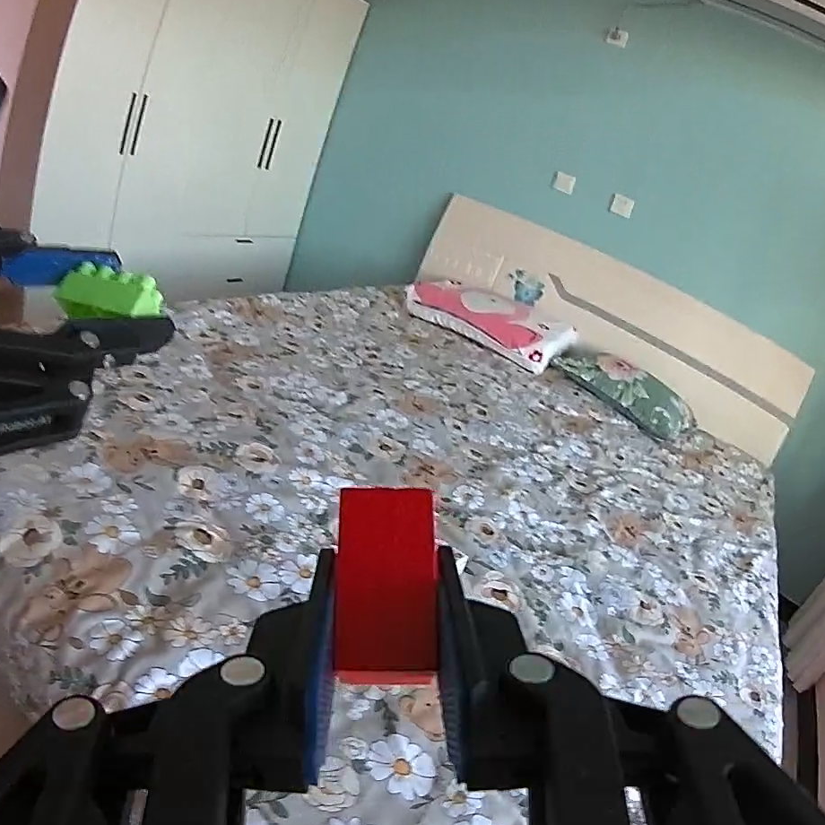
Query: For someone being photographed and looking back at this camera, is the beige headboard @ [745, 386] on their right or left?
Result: left
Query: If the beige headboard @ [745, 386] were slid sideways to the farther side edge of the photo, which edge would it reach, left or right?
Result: left
